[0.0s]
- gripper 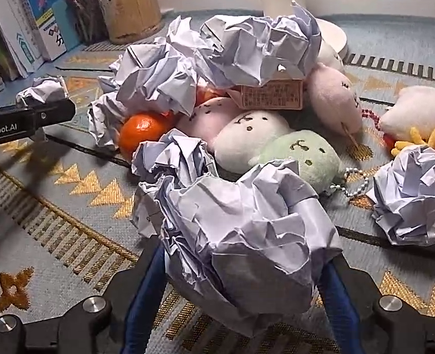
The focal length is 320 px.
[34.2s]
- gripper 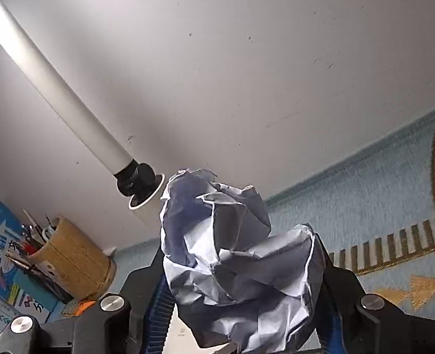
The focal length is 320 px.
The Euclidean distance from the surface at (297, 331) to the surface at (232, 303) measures two centimetres.
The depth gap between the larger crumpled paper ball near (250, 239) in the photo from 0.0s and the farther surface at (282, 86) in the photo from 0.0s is eleven centimetres.
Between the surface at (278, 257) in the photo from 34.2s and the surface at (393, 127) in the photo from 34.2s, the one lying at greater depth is the surface at (393, 127) in the photo from 34.2s.
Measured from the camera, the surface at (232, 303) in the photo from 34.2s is nine centimetres away.
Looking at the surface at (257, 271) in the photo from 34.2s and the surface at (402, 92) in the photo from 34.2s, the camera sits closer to the surface at (257, 271) in the photo from 34.2s.
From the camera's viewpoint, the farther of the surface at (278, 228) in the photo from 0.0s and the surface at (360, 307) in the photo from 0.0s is the surface at (278, 228) in the photo from 0.0s.
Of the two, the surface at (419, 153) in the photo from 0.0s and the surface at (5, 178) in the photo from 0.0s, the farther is the surface at (5, 178) in the photo from 0.0s.
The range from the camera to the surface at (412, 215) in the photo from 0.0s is thirteen centimetres.
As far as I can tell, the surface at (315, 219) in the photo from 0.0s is eleven centimetres from the camera.
